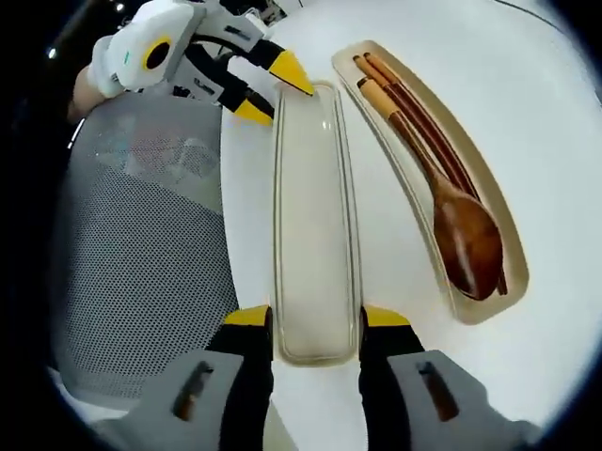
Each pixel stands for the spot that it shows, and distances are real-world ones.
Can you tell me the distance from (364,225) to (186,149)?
0.881 feet

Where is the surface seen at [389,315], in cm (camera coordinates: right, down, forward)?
(4.1, 5.0, 9.1)

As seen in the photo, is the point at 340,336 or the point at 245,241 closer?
the point at 340,336

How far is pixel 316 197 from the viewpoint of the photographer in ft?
0.45

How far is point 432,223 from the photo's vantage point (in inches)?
4.01

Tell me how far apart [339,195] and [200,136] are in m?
0.26

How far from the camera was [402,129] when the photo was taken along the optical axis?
0.380 ft

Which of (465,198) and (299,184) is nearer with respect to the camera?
(465,198)

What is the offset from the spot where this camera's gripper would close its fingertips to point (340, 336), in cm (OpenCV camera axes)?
(0.8, 1.9, -1.7)

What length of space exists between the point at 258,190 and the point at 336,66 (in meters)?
0.16

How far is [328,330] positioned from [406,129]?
0.14m

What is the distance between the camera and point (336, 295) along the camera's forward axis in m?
0.12

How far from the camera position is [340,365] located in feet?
0.39

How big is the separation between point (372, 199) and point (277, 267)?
3.08 inches

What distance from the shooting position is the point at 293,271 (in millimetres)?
124

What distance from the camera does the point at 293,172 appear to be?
0.14m

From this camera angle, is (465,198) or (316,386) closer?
(465,198)

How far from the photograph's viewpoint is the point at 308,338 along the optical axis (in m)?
0.11

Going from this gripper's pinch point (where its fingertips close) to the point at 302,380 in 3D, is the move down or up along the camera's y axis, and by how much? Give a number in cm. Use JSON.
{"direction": "down", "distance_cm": 8.5}

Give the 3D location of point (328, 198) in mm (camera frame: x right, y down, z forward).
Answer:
(12, -14, 135)

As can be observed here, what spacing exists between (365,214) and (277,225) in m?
0.06

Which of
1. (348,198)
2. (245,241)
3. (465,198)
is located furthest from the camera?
(245,241)

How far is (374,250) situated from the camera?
125 millimetres

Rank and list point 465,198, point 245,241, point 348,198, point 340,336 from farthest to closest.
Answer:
1. point 245,241
2. point 348,198
3. point 340,336
4. point 465,198

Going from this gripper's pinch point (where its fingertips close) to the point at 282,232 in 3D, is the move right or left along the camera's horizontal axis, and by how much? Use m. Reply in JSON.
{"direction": "left", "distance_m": 0.030}

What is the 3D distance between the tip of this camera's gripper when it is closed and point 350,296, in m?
0.02

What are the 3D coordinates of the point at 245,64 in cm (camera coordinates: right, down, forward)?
(-13.0, -31.1, 29.2)
